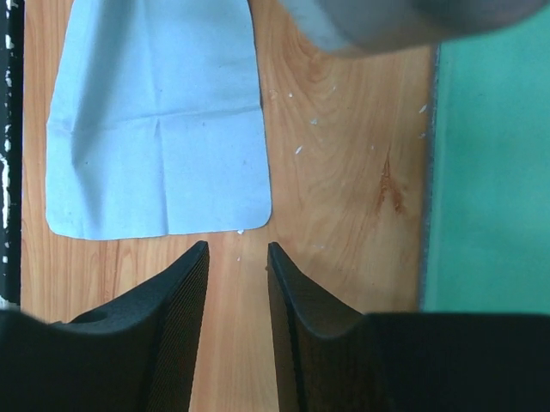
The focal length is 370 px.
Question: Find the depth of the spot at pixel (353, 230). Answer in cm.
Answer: 17.0 cm

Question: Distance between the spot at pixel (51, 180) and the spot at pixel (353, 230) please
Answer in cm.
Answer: 16.7 cm

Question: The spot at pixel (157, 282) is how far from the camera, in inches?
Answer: 3.9 in

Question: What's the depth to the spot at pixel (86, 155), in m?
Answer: 0.194 m

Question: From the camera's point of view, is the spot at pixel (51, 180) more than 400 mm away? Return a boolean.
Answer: false

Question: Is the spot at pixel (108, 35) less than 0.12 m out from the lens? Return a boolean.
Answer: false

